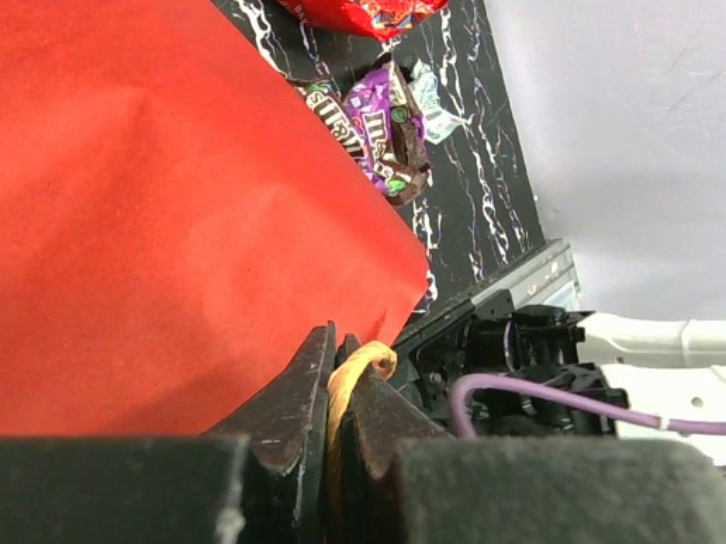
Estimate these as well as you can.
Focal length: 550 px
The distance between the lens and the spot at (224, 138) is 20.2 cm.
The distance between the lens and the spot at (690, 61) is 64.2 cm.
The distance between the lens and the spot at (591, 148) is 75.1 cm.
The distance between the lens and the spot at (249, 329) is 18.2 cm.
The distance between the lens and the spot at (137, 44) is 21.7 cm.
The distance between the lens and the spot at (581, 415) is 34.5 cm.
